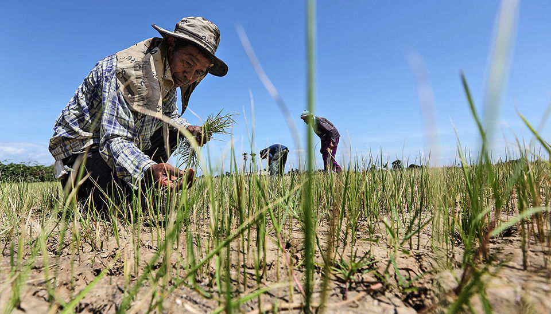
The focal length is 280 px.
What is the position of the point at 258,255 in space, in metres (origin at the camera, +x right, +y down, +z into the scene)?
(-0.05, 0.26, 0.74)

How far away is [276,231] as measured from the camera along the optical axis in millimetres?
777

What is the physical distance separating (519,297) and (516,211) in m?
1.14

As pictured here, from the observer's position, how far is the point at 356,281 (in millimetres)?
728

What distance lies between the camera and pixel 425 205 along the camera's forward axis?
1714 millimetres

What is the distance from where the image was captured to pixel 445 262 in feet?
2.25

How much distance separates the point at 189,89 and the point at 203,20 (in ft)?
2.35

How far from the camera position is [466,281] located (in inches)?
20.4

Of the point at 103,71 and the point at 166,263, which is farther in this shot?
the point at 103,71

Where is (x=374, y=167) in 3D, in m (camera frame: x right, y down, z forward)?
(0.60, 0.06, 1.67)

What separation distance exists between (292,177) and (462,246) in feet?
2.28

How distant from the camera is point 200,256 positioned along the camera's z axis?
896 millimetres

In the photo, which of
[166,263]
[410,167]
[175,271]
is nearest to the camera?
[166,263]

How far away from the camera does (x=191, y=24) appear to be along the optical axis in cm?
215

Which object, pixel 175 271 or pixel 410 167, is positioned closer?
pixel 175 271

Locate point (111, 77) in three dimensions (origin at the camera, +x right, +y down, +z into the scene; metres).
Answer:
(-1.07, -0.52, 1.81)

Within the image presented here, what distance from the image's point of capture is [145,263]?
931 mm

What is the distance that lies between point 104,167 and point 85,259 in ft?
3.85

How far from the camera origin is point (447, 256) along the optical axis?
738 mm

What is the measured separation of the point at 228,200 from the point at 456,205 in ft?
4.44

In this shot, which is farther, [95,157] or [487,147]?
[95,157]

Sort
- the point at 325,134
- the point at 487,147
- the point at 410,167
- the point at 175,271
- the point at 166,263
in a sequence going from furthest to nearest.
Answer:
1. the point at 325,134
2. the point at 410,167
3. the point at 175,271
4. the point at 166,263
5. the point at 487,147

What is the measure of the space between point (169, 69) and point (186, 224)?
1669mm
